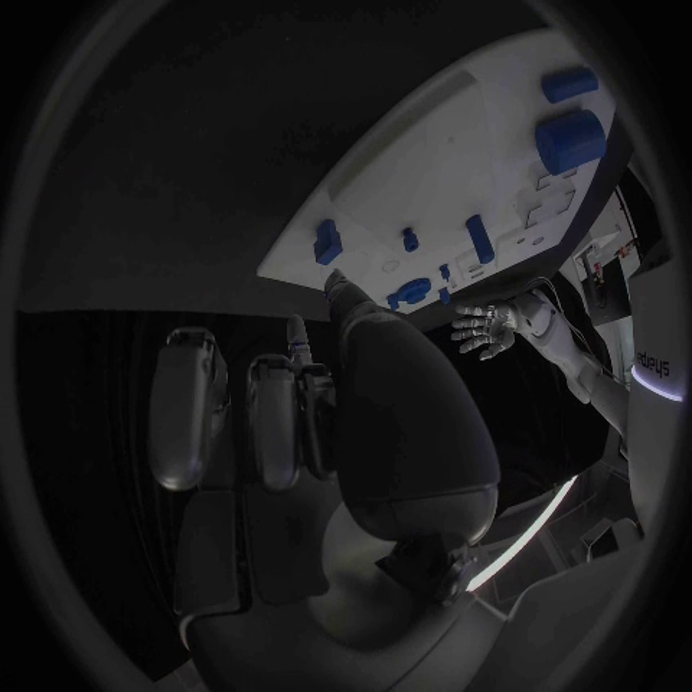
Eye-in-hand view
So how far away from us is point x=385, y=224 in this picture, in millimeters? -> about 146 mm
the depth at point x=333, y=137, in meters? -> about 0.093 m
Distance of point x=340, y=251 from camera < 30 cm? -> yep
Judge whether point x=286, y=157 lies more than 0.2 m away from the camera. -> nope
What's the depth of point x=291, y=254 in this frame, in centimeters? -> about 17.9 cm
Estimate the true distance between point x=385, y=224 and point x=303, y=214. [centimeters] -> about 6.7 cm
